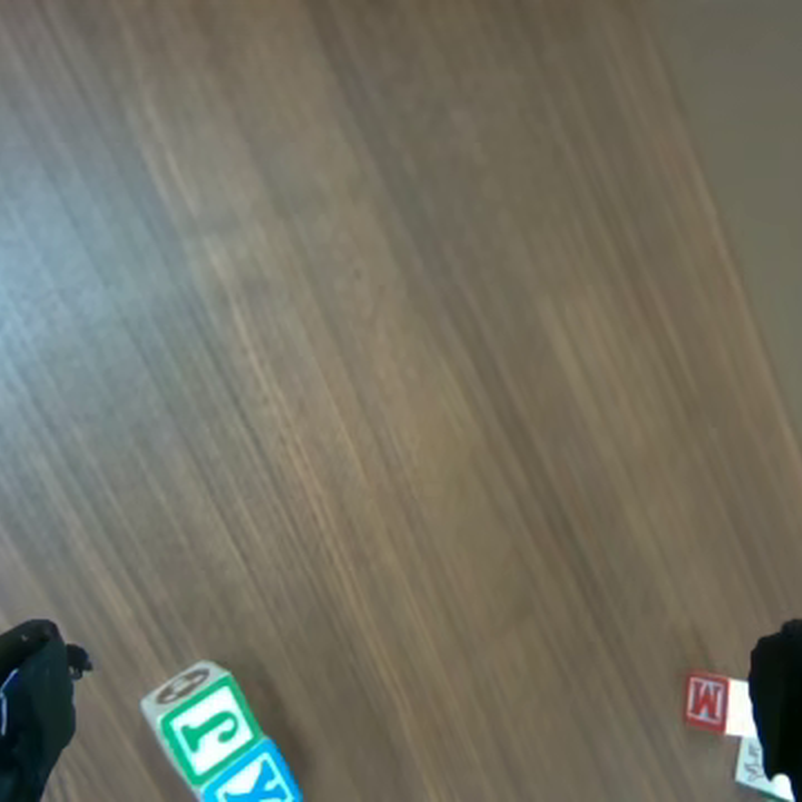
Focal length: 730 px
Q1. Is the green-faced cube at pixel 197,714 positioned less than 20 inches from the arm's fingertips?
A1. Yes.

